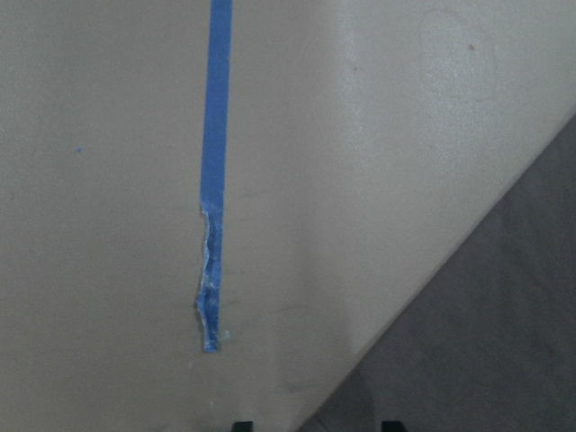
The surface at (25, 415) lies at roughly one hundred fifty-four millimetres from the camera.
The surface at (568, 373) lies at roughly one hundred seventy-five millimetres from the camera.
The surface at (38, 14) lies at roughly one hundred eighty-nine millimetres from the camera.
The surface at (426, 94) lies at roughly one hundred ninety-seven millimetres from the camera.
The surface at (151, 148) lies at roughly one hundred eighty millimetres from the camera.
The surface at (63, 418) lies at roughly one hundred fifty-five millimetres from the camera.
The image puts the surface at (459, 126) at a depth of one hundred ninety-five millimetres.
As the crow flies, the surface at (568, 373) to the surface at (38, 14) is two hundred eighty millimetres.
